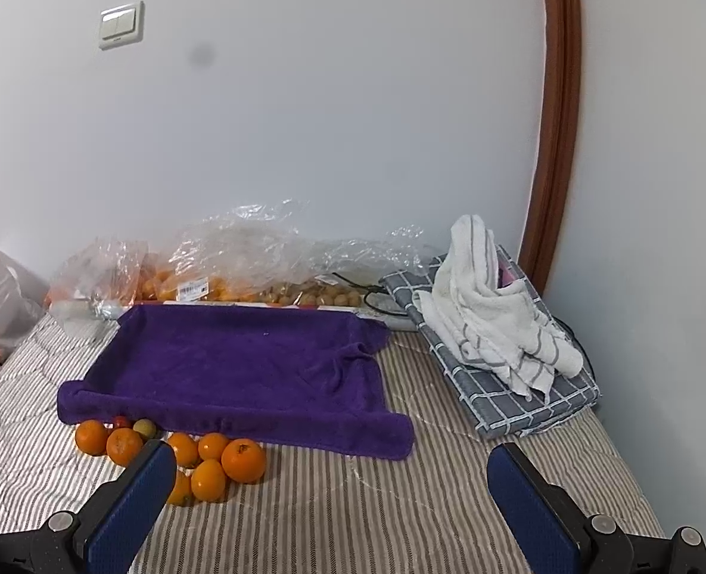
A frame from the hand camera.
For this image, is the surface at (253, 89) less than 50 inches away from the camera? Answer yes or no. -> yes
Tell me the distance between the surface at (253, 89) and the surface at (475, 256). I need it in inches. -> I get 17.2 inches.
How far does the surface at (475, 256) lie from the point of view of this shot in inches? -> Depth: 18.7 inches.
Depth reading at the surface at (341, 499) in inches? -> About 11.4 inches.
If I'm looking through this camera, how far away is the surface at (218, 167) in inches? -> Close to 22.9 inches.
I want to know how far the surface at (363, 549) is from the camera. I need it in inches. -> 9.6 inches from the camera.
Is the surface at (149, 395) less than 9 inches out from the lens? Answer yes or no. -> no
In this image, is the surface at (59, 176) over 10 inches away from the camera? Answer yes or no. -> yes
